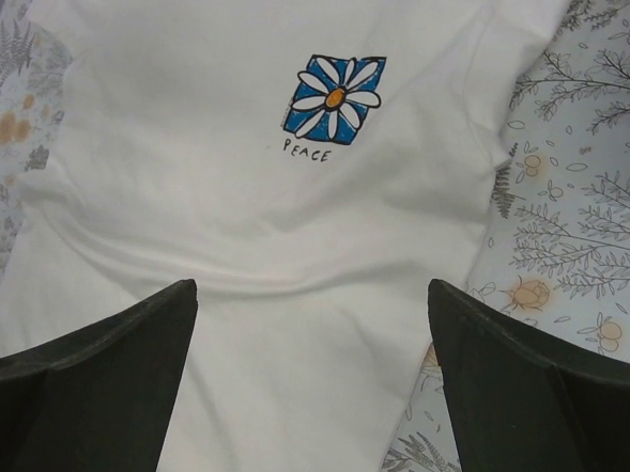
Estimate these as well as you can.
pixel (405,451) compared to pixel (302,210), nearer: pixel (405,451)
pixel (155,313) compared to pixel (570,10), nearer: pixel (155,313)
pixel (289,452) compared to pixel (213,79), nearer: pixel (289,452)
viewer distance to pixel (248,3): 38.4 cm
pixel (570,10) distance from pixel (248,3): 26.4 cm
